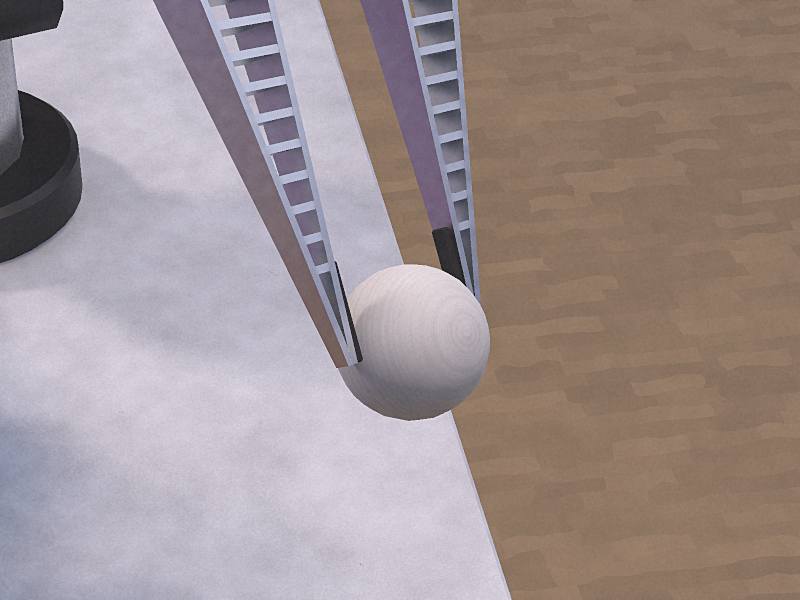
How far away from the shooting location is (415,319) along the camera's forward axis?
0.525 meters

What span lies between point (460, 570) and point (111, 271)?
0.283 meters

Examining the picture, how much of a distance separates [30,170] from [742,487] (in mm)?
1305

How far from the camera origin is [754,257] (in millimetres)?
2546

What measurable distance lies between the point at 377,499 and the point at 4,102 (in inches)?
12.11

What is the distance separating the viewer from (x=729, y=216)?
2.616 metres

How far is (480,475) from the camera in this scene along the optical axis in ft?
7.278

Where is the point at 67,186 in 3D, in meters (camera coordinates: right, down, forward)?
(-0.181, -0.062, 1.081)

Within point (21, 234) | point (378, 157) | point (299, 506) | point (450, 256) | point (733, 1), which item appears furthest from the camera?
point (733, 1)

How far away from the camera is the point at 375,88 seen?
2849mm

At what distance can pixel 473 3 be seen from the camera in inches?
119.88

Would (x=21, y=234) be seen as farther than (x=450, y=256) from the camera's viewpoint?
Yes

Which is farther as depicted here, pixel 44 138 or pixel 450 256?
pixel 44 138

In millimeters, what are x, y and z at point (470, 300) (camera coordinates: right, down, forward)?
(19, 0, 537)

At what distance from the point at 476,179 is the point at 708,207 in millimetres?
311

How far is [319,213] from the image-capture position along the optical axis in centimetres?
52.2

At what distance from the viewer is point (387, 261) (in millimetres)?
1074
